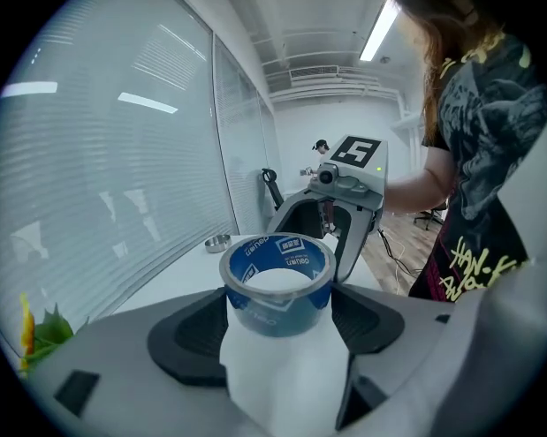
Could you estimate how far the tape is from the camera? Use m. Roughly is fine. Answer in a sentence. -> Along the camera's viewing axis, the tape is 0.3 m out.
